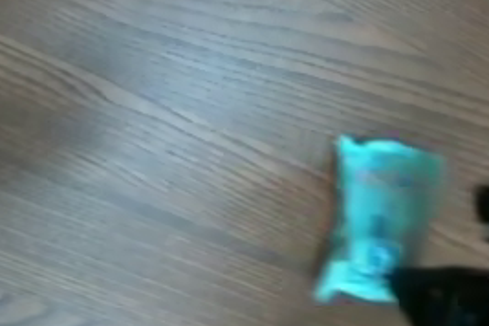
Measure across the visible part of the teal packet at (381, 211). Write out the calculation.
Real span ~ 13.0 cm
Opposite edges: (369, 301), (391, 141)
Span in the image = sqrt((391 - 369)**2 + (301 - 141)**2) = 162 px
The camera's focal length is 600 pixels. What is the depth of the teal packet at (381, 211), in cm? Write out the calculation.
Distance from the camera = focal length * real span / span in the image = 600 * 13.0 / 162 = 48.1 cm
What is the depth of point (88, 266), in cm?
42.1
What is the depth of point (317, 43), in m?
0.46
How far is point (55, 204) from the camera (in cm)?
41.3
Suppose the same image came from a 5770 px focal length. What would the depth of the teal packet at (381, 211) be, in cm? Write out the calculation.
Distance from the camera = focal length * real span / span in the image = 5770 * 13.0 / 162 = 463.0 cm
